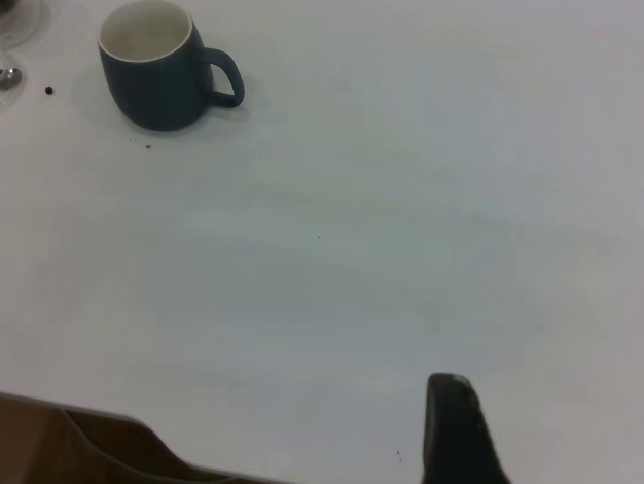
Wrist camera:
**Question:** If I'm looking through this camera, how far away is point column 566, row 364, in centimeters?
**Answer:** 47

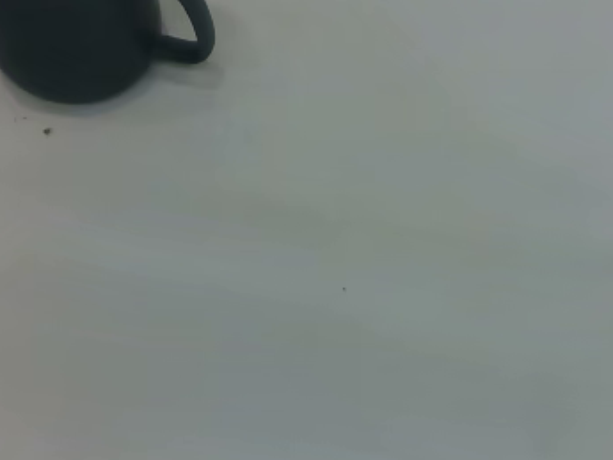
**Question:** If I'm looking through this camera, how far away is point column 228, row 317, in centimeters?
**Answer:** 52

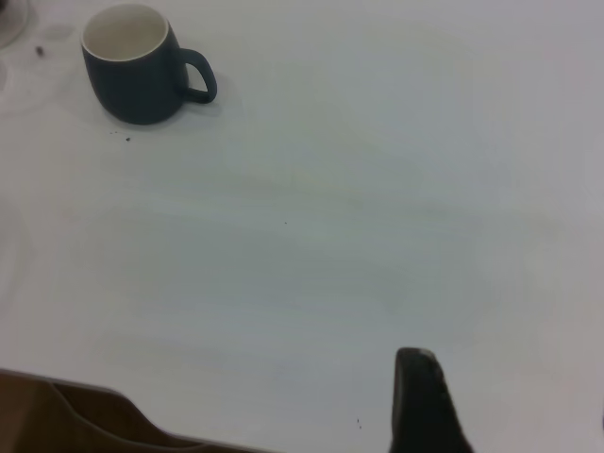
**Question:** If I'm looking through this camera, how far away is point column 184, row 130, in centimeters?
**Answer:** 58

